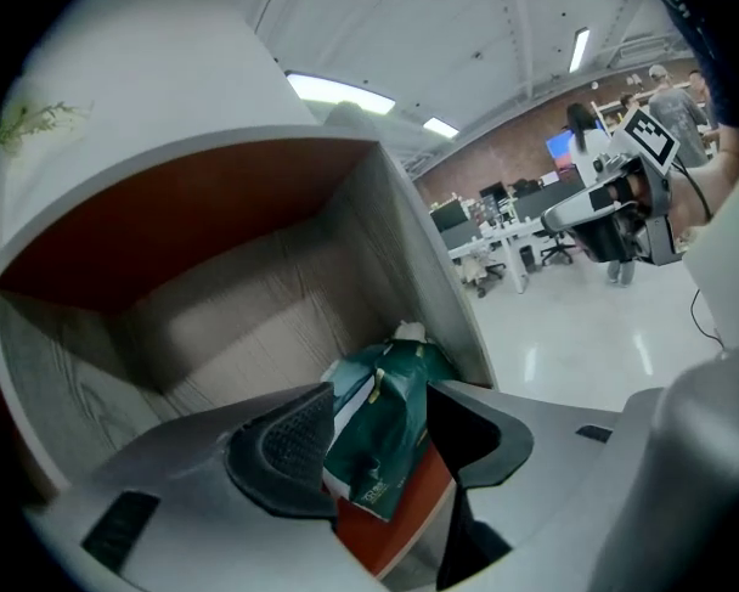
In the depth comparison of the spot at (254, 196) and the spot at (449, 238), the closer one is the spot at (254, 196).
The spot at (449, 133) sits 8 ft from the camera.
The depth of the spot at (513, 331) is 5 ft.
